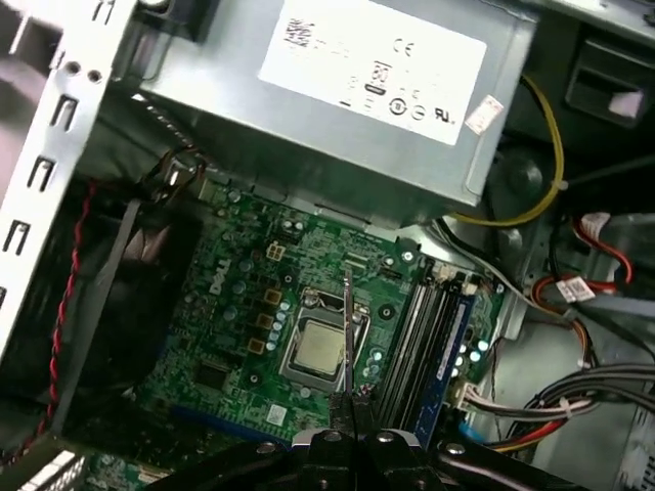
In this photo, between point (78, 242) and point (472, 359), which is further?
point (472, 359)

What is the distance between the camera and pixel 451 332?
0.915 ft

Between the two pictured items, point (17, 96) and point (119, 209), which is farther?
point (17, 96)

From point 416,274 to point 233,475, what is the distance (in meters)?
0.23

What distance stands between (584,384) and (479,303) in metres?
0.08

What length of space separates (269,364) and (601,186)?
0.25 meters

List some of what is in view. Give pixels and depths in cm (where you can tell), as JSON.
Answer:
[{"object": "grey power-supply box", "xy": [338, 92], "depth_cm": 15.3}, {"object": "blue strip", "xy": [451, 342], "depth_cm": 27.4}, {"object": "CPU socket", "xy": [314, 348], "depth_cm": 28.6}, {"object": "ram", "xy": [348, 333]}]

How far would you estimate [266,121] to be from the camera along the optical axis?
0.15 metres

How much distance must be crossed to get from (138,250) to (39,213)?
0.158 ft

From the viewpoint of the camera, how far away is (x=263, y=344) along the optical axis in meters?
0.28

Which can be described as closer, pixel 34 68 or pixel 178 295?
pixel 178 295

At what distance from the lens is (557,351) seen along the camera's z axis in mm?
318

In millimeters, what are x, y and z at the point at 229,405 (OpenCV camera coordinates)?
(-69, 110, 288)

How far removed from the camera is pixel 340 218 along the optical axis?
0.30m

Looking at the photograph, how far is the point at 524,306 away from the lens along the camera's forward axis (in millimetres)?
305

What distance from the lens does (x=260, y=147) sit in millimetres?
178

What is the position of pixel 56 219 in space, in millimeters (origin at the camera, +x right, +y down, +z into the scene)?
(-95, -11, 141)

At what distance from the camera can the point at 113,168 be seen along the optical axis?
7.38 inches
